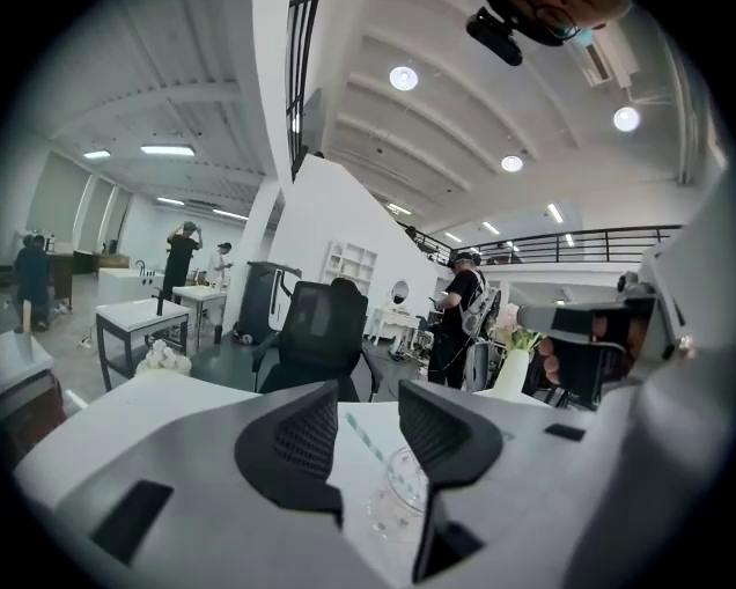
Does the spot at pixel (469, 200) sit beyond the 10 meters mark from the camera? Yes or no? No.
What's the range from the camera to the spot at pixel (213, 346)? Round it. 1.7 meters.
I'm checking: the spot at pixel (479, 186) further than 3 meters from the camera? Yes or no? Yes.
Which is farther from the spot the photo was taken from, the spot at pixel (343, 191) or the spot at pixel (266, 164)? The spot at pixel (343, 191).
